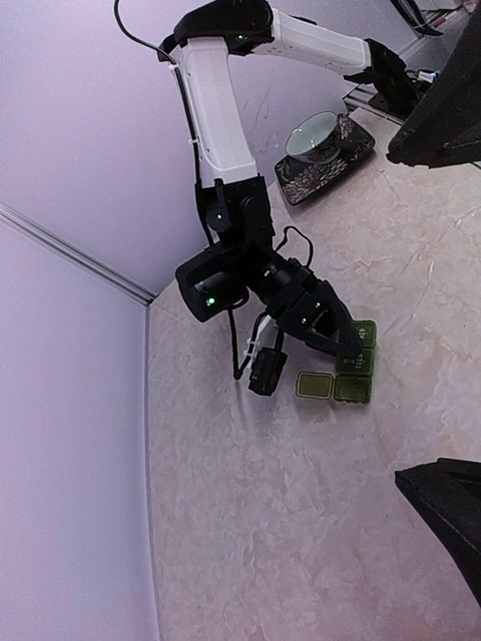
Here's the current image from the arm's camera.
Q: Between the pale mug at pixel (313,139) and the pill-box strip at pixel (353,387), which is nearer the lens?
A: The pill-box strip
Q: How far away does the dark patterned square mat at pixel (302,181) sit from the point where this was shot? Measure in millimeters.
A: 628 mm
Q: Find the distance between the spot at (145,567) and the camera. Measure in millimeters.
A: 479 mm
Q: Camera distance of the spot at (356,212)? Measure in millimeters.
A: 504 mm
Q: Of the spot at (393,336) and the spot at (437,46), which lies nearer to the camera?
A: The spot at (393,336)
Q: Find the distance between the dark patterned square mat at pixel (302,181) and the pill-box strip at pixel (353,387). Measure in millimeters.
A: 426 mm
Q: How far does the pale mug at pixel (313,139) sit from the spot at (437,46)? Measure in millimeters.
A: 404 mm
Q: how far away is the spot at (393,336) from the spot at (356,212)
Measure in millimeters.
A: 224 mm
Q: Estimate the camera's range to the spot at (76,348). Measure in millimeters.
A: 690 mm
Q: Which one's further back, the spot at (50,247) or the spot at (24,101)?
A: The spot at (50,247)
